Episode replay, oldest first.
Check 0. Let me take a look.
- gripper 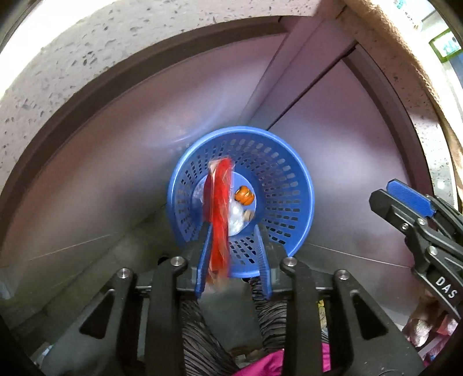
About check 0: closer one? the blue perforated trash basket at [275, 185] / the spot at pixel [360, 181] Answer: The spot at pixel [360, 181].
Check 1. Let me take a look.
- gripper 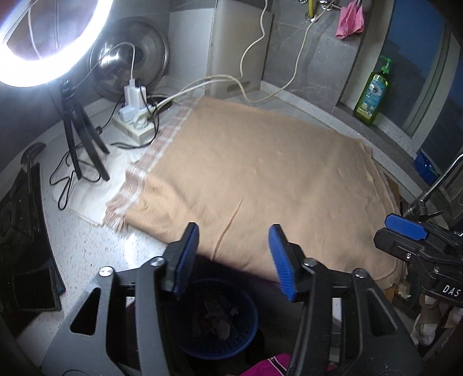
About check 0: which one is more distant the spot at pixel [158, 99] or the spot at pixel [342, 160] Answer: The spot at pixel [342, 160].
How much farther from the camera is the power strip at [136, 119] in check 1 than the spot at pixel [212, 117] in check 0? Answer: 110 millimetres.
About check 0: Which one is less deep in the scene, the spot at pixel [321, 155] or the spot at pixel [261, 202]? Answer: The spot at pixel [321, 155].
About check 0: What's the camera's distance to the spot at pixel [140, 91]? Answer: ~97 millimetres.
